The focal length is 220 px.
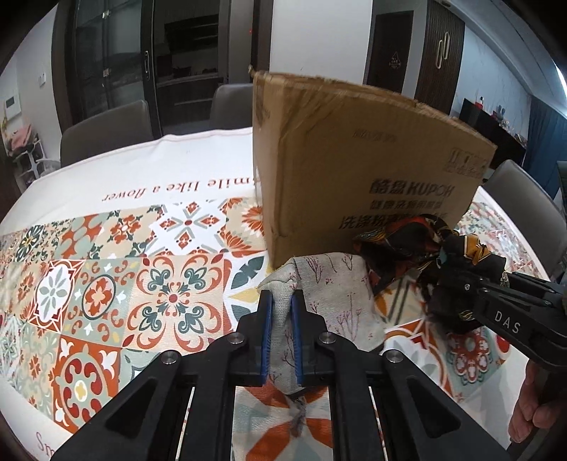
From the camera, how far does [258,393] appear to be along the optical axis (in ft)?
0.40

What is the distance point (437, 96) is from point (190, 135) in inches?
109.33

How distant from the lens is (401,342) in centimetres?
14.8

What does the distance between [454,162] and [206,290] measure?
240mm

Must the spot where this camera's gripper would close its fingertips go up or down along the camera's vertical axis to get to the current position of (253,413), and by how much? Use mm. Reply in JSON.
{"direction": "down", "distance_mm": 80}

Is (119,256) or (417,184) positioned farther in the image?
(119,256)

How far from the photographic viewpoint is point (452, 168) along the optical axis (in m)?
0.14

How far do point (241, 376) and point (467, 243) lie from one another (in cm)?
17.2

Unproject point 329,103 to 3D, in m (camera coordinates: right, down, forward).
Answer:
(0.025, -0.070, 0.093)

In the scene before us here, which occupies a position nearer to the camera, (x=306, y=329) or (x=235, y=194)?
(x=306, y=329)

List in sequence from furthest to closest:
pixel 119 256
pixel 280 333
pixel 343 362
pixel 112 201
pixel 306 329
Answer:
pixel 112 201, pixel 119 256, pixel 280 333, pixel 306 329, pixel 343 362

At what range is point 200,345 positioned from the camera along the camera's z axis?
0.14m

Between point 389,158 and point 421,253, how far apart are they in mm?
84

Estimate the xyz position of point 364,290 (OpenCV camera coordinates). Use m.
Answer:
(0.059, 0.035, 0.142)

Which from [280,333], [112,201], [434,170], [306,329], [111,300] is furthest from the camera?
[112,201]

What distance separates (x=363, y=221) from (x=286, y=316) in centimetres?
9.8

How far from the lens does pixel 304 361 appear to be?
67 millimetres

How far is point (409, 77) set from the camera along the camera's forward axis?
1.67 m

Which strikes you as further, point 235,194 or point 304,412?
point 235,194

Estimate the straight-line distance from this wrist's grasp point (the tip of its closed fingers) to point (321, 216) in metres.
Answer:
0.06

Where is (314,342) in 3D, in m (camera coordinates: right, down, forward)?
(0.013, 0.038, 0.076)

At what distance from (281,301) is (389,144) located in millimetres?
115

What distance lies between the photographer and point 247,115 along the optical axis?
0.50 m

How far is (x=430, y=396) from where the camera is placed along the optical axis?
4.2cm

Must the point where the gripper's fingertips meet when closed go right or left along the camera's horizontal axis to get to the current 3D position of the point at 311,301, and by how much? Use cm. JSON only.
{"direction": "right", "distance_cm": 1.8}

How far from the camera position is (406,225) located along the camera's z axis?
151 millimetres

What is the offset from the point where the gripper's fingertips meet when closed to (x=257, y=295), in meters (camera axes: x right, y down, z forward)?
(-0.019, 0.010, 0.047)
